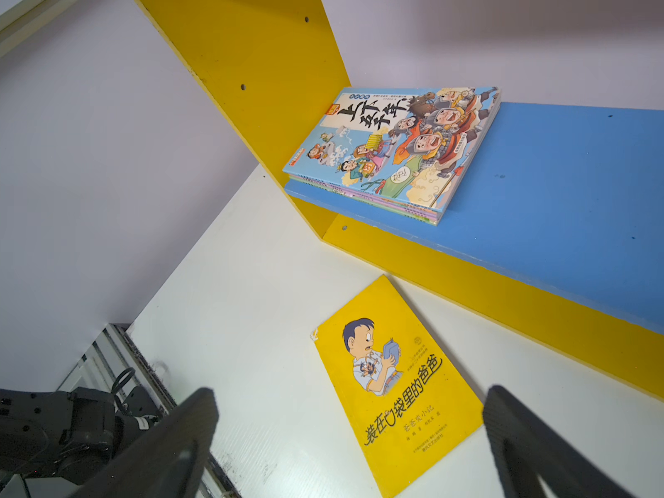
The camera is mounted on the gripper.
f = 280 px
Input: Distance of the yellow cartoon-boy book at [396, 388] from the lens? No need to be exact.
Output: Approx. 35 cm.
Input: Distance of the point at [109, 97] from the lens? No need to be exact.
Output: Approx. 55 cm.
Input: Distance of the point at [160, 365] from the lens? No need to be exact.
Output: Approx. 54 cm.
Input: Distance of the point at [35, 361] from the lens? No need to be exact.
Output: Approx. 59 cm.
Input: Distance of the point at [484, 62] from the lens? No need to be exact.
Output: Approx. 48 cm.
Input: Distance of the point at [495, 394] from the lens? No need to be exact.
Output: Approx. 9 cm.
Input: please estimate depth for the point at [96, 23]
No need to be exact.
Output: Approx. 50 cm.
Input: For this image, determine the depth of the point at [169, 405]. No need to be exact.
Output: Approx. 49 cm.
